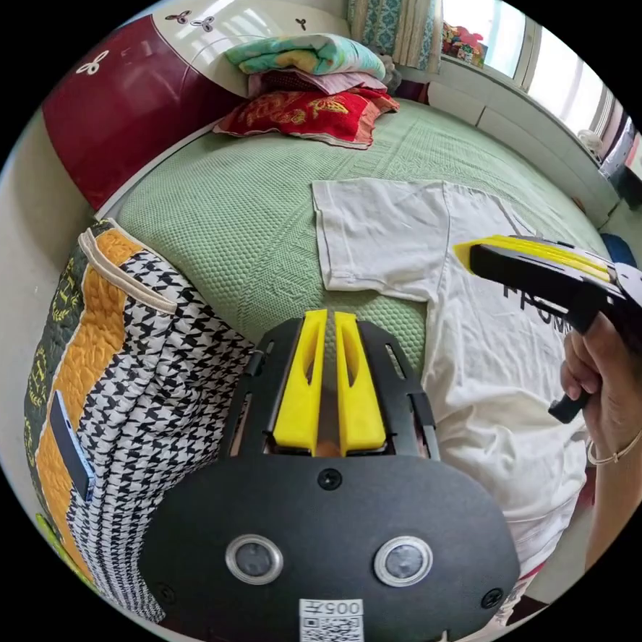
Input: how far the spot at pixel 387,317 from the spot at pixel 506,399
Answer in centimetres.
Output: 21.6 centimetres
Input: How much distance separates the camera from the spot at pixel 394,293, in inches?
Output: 10.0 inches
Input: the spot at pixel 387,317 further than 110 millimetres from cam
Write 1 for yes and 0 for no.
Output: 1
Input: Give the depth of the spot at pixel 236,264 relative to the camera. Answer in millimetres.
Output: 257 millimetres
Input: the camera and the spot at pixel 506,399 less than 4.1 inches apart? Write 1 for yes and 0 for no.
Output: 0
